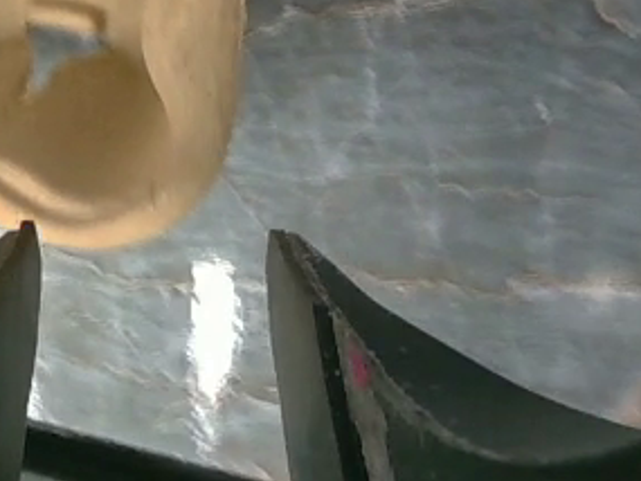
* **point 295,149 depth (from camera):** 20.2 cm
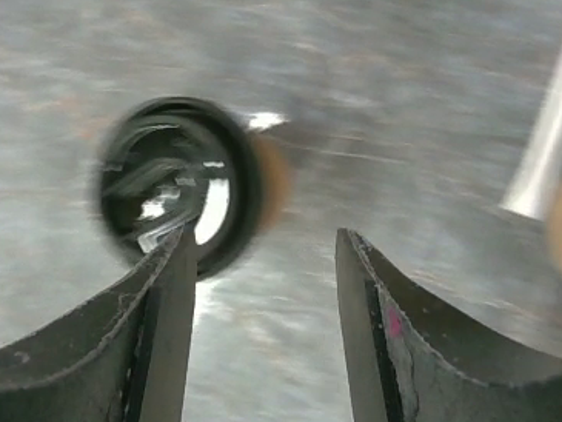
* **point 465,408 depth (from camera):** 5.4 cm
